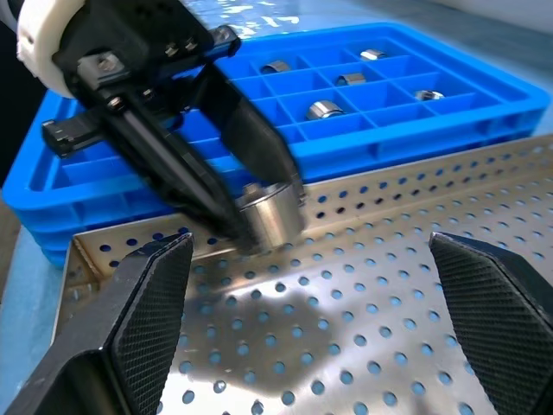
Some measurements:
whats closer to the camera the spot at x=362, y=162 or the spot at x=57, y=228 spot at x=57, y=228
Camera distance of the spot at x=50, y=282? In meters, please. 0.21
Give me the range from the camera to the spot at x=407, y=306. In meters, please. 0.19
